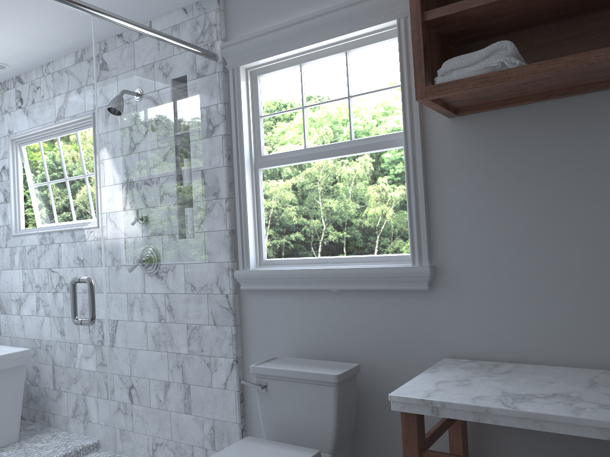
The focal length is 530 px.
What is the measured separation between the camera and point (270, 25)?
257 centimetres

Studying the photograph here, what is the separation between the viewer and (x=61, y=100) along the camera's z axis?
5.95m

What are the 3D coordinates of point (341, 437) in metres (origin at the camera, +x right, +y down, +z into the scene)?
(0.15, 0.84, 2.12)

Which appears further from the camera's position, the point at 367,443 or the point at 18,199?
the point at 18,199

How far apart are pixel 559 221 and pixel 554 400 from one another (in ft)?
2.18

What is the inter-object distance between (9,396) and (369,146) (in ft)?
12.6

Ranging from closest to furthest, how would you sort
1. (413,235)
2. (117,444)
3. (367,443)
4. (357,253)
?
(413,235) < (367,443) < (117,444) < (357,253)

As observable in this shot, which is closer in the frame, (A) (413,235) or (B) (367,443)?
(A) (413,235)

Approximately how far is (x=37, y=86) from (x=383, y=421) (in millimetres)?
5636

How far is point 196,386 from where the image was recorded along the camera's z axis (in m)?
4.85

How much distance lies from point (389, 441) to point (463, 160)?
1206mm

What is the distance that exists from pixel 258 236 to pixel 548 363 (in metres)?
1.42

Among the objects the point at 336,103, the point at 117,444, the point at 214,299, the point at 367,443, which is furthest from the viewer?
the point at 336,103

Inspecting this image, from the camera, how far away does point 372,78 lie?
15.4 meters

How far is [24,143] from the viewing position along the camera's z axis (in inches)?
231

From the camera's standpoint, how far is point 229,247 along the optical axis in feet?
8.75

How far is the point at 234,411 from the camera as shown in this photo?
2653 millimetres

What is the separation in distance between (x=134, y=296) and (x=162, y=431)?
4.10 feet

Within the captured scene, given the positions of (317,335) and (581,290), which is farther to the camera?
(317,335)

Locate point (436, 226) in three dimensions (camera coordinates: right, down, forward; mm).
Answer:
(527, -8, 2118)

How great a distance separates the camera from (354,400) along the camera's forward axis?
2190 mm

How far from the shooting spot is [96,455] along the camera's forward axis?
4422 millimetres

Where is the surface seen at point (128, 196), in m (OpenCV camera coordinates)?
(-1.84, -0.33, 5.49)
